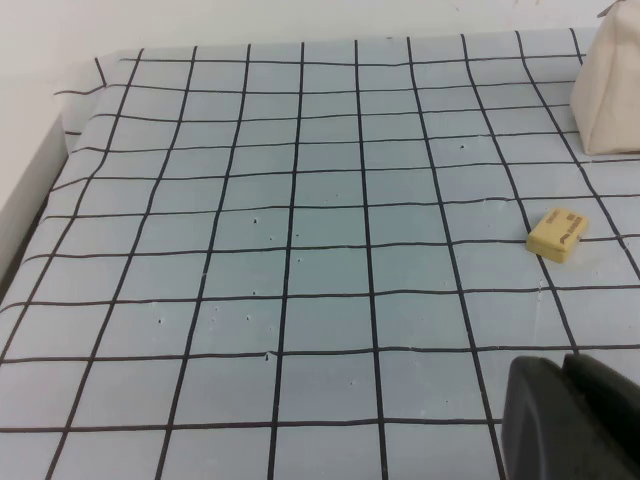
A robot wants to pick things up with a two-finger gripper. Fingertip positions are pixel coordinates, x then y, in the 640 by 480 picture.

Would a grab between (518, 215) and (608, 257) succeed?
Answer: Yes

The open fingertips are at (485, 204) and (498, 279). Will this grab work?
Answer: No

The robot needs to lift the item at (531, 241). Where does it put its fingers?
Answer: [[521, 223], [596, 256]]

